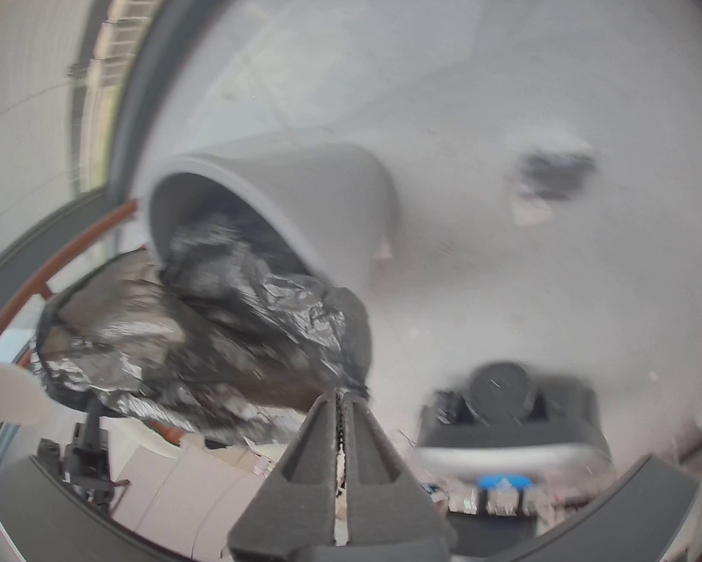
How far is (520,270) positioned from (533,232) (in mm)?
63

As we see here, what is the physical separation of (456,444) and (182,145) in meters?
0.769

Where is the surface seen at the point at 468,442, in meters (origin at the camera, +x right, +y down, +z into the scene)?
(0.204, 0.273, 0.307)

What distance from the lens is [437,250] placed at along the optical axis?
32.3 centimetres

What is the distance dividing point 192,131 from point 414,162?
403mm

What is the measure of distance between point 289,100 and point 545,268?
17.27 inches

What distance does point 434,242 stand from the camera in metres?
0.318

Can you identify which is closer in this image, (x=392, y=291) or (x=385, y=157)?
(x=385, y=157)

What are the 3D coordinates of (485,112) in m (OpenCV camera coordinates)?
(0.152, -0.188, 0.193)

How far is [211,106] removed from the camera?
280 millimetres

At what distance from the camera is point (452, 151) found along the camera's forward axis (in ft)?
0.770

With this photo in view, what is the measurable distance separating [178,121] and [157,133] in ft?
0.313

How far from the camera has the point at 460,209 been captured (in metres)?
0.275

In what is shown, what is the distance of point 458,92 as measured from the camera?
0.191m

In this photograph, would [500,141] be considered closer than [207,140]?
Yes

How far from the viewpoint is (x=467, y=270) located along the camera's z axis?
0.325 metres

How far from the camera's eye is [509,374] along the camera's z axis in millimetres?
359

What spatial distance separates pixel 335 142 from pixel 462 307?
1.082 feet

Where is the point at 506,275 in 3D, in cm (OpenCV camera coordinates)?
(23.8, -0.9, 30.5)

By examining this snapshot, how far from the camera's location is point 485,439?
29.1 centimetres

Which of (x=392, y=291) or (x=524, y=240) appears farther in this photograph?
(x=392, y=291)
